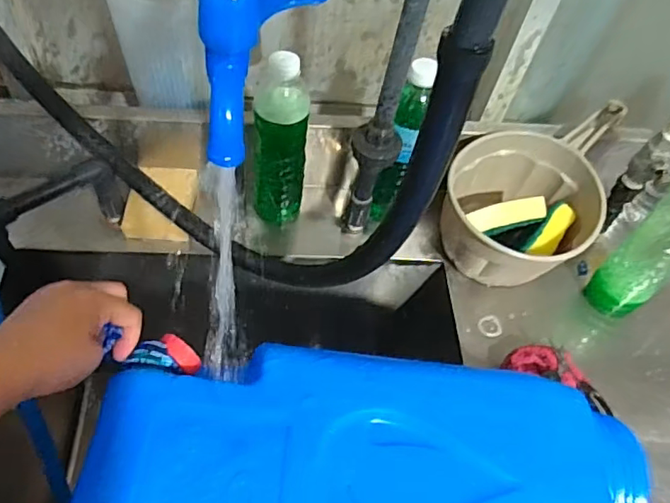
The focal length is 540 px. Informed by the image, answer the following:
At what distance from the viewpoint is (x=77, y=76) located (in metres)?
0.748

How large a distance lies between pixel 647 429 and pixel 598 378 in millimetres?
69

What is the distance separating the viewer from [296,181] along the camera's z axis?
0.664m

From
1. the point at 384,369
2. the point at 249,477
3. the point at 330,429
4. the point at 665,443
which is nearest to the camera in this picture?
the point at 249,477

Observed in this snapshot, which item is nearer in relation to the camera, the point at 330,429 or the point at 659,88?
the point at 330,429

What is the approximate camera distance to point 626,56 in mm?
742

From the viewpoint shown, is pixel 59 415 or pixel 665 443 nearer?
pixel 665 443

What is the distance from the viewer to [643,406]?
2.020 ft

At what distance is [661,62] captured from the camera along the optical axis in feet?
2.450

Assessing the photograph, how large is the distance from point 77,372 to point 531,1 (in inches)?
24.17

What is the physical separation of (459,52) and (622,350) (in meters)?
0.510

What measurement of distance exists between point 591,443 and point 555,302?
12.05 inches

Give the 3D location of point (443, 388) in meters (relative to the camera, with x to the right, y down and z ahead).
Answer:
(0.080, 0.103, 0.406)

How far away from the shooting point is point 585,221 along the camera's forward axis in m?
0.645

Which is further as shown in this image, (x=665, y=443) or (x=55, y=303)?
(x=665, y=443)

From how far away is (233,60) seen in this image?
280 millimetres

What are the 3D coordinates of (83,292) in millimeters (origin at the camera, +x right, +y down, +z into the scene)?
(-176, 29, 367)

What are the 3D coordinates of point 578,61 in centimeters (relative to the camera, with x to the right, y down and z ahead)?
(30.3, -23.6, 73.2)

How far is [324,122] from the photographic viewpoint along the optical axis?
663mm

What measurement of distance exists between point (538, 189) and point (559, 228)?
3.21 inches

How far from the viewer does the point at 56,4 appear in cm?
67.1

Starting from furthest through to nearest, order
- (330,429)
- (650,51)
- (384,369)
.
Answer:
(650,51) > (384,369) > (330,429)

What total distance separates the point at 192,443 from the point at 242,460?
36 mm
